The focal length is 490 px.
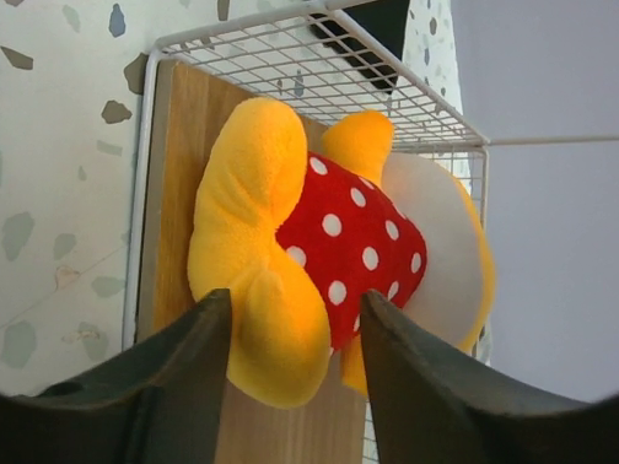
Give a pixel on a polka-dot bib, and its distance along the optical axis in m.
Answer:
[313, 235], 0.164 m

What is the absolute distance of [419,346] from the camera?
0.313 ft

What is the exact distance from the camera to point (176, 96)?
185mm

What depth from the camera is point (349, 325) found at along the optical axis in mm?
173

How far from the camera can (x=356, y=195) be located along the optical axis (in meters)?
0.183

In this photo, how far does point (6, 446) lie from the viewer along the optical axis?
0.135ft

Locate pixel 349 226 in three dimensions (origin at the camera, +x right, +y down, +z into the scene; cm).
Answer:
(1.4, -0.2, 17.4)

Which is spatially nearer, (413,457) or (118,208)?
(413,457)

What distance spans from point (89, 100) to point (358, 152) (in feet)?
0.362

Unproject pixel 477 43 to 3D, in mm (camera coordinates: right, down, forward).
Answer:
(169, -190, 491)

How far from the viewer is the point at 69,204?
16.5 cm

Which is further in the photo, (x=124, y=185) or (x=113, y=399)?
(x=124, y=185)

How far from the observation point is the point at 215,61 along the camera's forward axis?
204 millimetres

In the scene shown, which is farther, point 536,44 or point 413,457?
point 536,44

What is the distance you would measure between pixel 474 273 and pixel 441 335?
0.031 metres

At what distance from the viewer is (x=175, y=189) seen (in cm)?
18.7

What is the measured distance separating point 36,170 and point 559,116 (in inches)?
19.00

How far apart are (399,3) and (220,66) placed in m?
0.177
